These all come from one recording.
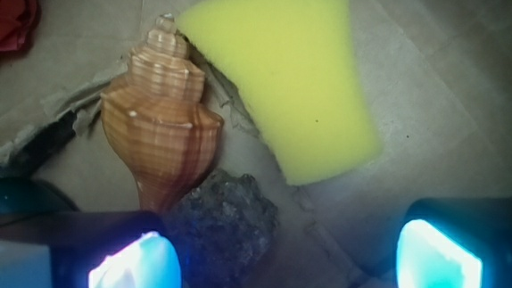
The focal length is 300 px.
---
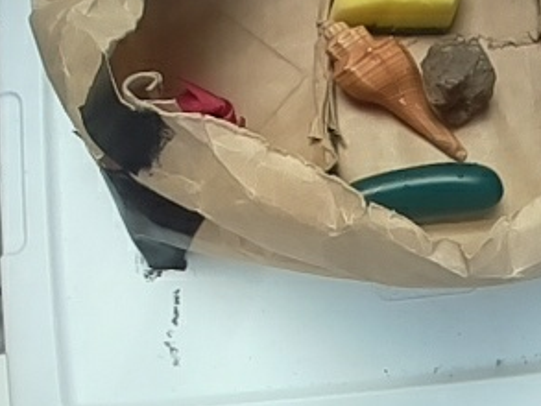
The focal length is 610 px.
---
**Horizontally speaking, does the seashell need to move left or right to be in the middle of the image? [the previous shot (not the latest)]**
Right

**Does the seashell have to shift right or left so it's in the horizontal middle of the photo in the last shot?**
Left

